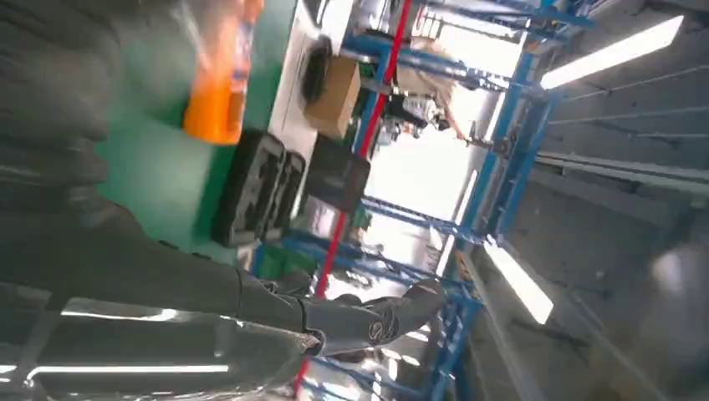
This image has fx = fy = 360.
Answer this for the image: the point at [206, 124] closer to the camera than the point at [318, 49]?
yes
please estimate depth for the point at [262, 59]
(Unit: inches)
27.5
I'd like to know the distance between the point at [318, 49] and the point at [262, 59]. (Unit: inches)
11.6
